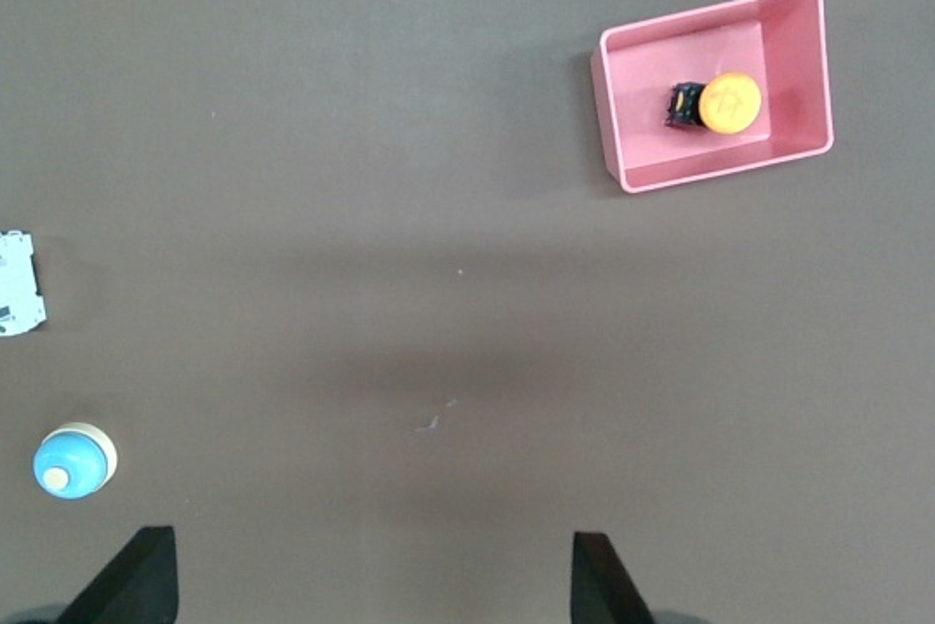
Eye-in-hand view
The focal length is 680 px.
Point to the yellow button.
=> (729, 103)
